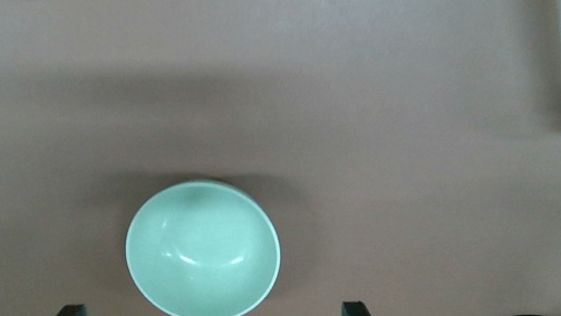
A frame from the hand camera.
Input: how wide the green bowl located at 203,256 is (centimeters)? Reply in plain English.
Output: Something like 13.5 cm.
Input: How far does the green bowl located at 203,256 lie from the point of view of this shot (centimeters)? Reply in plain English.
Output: Approximately 42.1 cm.
